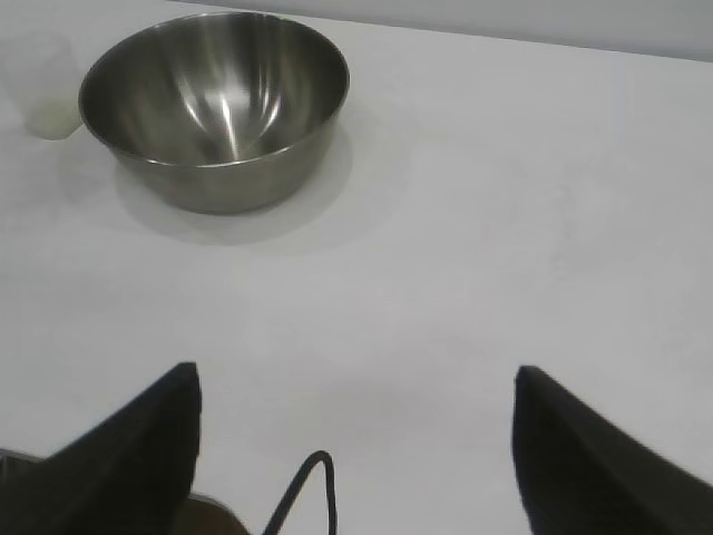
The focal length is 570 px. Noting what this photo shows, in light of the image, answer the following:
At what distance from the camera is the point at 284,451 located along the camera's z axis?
0.339 meters

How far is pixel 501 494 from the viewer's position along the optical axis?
323 mm

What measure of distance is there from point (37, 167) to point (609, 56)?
1.912 feet

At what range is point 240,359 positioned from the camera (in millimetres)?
380

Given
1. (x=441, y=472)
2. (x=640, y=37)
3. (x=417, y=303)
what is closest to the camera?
(x=441, y=472)

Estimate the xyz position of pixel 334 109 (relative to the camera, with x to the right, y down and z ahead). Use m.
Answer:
(-0.021, -0.121, 0.476)

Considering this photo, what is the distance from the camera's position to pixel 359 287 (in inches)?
16.47

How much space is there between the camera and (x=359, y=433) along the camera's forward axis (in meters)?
0.346

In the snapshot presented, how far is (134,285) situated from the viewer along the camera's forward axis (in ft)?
1.379

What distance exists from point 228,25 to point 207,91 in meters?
0.062

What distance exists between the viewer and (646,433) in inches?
13.62

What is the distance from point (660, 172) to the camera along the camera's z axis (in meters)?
0.498

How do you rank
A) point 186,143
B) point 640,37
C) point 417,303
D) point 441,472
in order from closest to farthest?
point 441,472
point 417,303
point 186,143
point 640,37

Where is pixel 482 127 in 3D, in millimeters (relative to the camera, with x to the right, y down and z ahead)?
(116, -121, 544)

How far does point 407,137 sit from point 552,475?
45.8 centimetres

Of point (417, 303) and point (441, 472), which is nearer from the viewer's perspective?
point (441, 472)

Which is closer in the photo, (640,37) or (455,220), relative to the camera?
(455,220)

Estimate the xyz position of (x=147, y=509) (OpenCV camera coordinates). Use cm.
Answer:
(-3.5, 4.2, 9.4)

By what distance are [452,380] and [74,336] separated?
0.257 metres

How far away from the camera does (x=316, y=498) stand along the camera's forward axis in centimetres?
32.2

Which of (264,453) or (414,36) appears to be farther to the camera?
(414,36)

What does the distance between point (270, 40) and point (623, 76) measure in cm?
36.2

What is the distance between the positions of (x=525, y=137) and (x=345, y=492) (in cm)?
35.8
